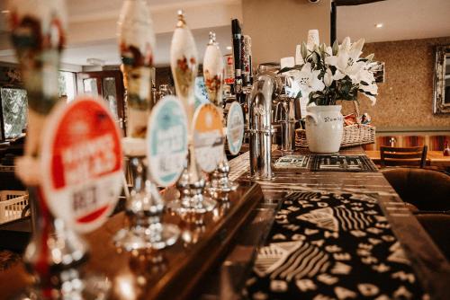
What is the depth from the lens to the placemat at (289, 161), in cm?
176.0
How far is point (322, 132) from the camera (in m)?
1.980
